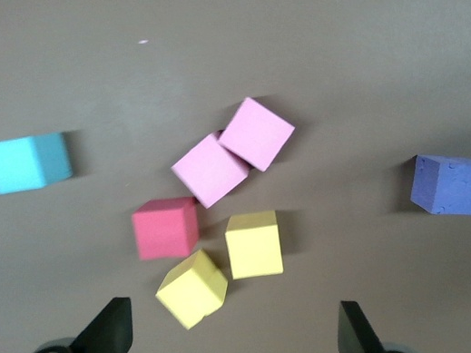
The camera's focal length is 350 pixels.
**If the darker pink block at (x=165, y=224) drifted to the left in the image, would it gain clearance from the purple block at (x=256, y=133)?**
Yes.

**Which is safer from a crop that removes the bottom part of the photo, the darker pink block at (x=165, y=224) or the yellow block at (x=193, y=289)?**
The darker pink block.

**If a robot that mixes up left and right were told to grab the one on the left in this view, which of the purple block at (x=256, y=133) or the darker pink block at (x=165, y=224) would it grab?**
The purple block.

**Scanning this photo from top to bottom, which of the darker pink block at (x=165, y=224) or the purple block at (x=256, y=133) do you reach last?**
The darker pink block.

